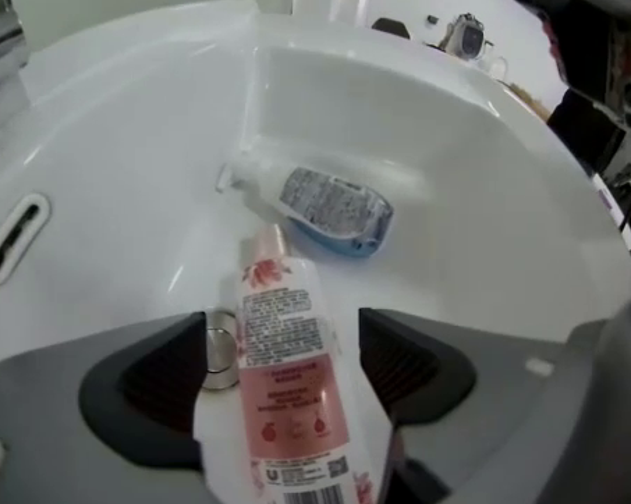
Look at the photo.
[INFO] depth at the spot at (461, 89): 192 millimetres
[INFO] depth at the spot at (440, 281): 211 millimetres
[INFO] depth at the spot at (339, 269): 195 millimetres
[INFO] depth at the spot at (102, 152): 77 millimetres
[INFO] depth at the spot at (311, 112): 225 millimetres
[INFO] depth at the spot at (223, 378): 147 millimetres
